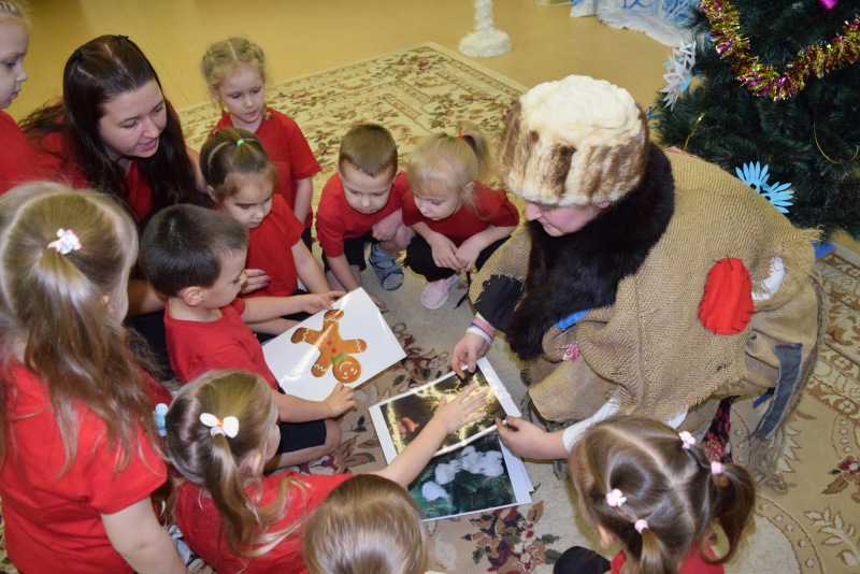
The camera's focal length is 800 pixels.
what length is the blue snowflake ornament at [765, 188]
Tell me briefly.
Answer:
Roughly 16 cm at its longest.
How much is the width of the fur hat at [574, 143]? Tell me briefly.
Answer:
About 26 cm.
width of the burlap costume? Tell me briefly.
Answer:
60 cm wide.
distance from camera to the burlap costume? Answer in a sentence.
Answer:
It's roughly 149 cm from the lens.
